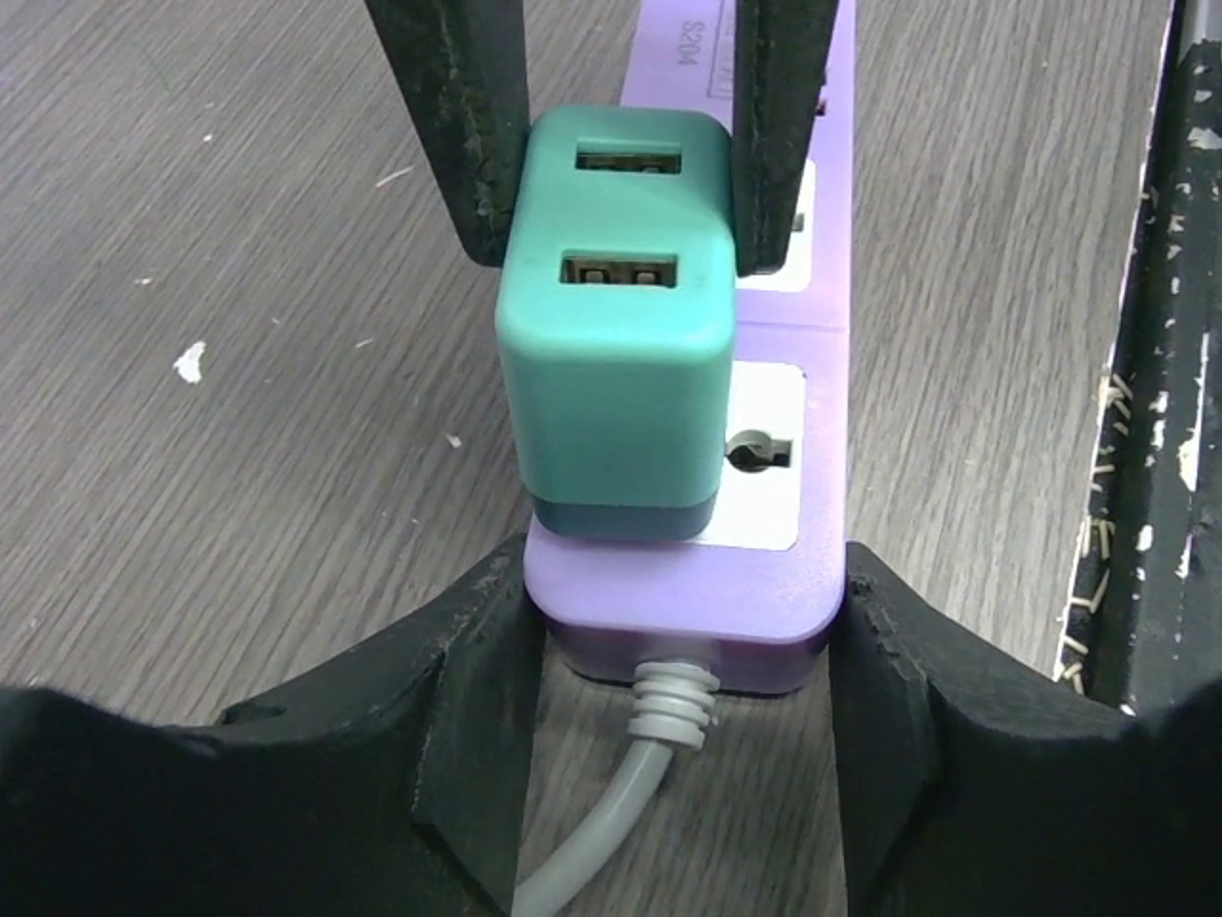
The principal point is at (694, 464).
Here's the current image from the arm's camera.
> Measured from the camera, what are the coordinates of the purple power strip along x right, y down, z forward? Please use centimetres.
(0.4, 2.0, 11.6)
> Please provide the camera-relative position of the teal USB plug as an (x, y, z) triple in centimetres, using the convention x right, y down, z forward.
(-0.8, -2.2, 8.9)
